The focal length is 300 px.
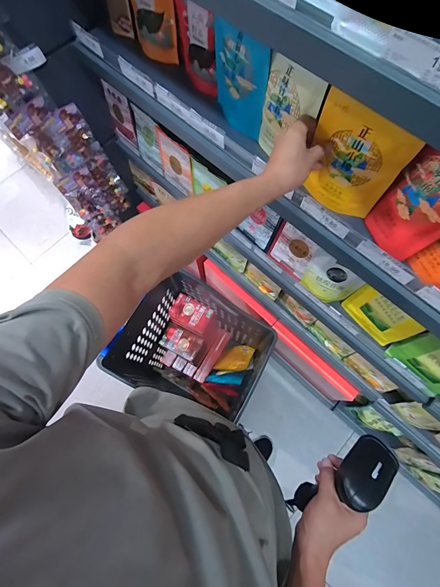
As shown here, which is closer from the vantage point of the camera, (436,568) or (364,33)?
(364,33)

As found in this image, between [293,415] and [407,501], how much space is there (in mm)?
590

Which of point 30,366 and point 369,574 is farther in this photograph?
point 369,574

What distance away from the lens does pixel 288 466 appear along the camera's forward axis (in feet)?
4.276

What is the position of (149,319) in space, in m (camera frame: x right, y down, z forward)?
(-0.247, 0.091, 1.038)

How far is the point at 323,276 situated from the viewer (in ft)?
2.390

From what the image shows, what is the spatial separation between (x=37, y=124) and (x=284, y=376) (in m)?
1.325

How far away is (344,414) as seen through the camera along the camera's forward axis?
1283 mm

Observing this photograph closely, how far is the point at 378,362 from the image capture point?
2.536ft

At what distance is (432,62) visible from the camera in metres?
0.270

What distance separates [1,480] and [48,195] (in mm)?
1977

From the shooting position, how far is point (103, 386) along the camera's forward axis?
2.535 feet

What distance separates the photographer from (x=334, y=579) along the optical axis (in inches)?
52.51

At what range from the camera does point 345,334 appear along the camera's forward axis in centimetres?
79.5

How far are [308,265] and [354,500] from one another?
483 millimetres

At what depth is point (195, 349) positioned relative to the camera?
1165 mm

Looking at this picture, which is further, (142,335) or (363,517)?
(142,335)

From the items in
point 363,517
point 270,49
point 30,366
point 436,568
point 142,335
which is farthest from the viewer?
point 436,568

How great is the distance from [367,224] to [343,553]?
5.153 feet

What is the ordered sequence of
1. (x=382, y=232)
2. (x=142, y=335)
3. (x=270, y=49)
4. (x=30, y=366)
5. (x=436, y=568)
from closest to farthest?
1. (x=30, y=366)
2. (x=270, y=49)
3. (x=382, y=232)
4. (x=142, y=335)
5. (x=436, y=568)

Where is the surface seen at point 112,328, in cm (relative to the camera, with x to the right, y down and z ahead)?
(-11.0, 3.5, 30.6)

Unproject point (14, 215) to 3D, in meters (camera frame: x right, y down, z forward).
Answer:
(-1.251, -0.476, 1.815)

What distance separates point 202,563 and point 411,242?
0.501m
